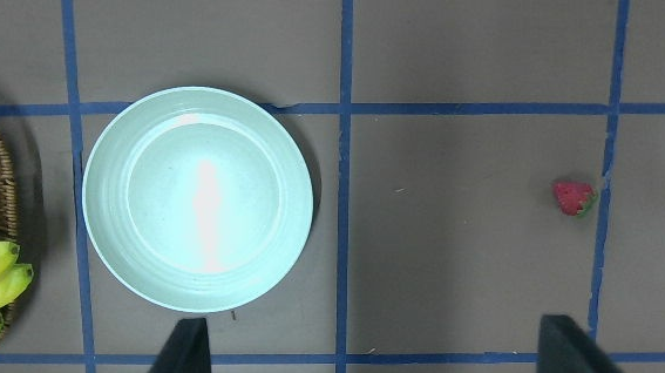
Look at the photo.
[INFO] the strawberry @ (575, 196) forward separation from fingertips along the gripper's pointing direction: 0.321 meters
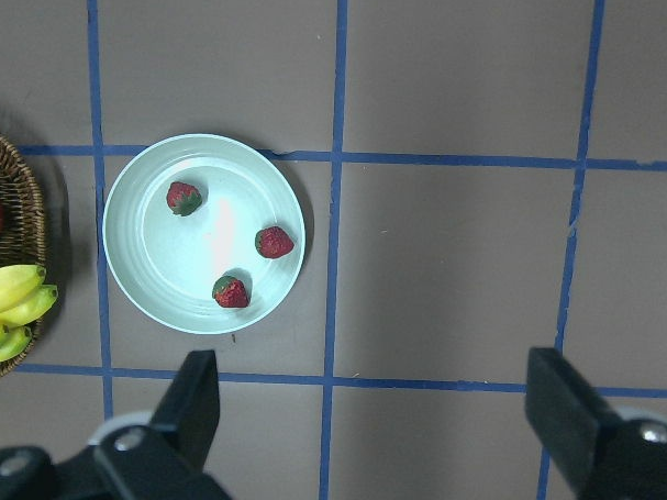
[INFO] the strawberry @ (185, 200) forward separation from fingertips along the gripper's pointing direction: 0.329 meters
